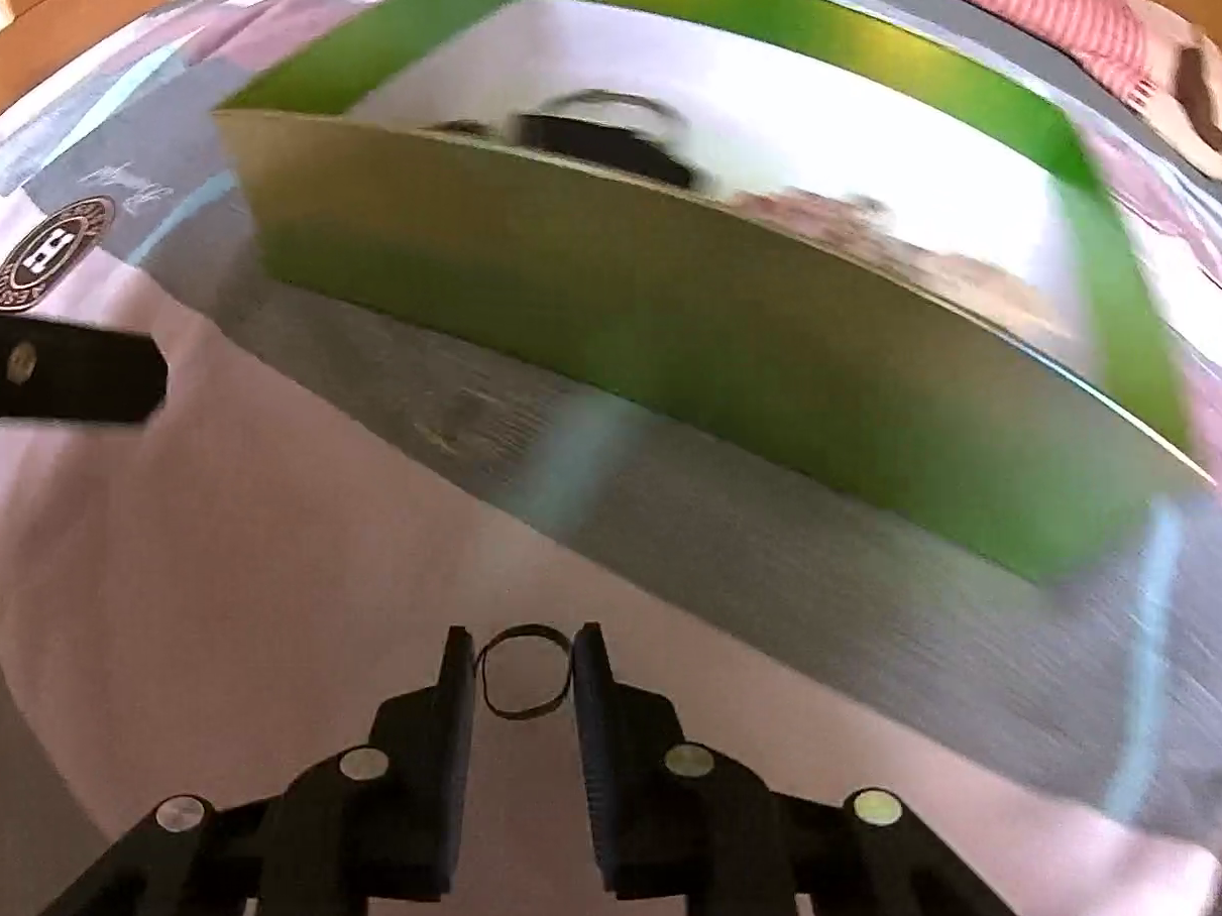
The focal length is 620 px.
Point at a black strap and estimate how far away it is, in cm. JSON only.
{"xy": [524, 630], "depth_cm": 13.9}
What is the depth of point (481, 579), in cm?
14.5
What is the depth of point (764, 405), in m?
0.140
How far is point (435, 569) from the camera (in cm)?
14.6
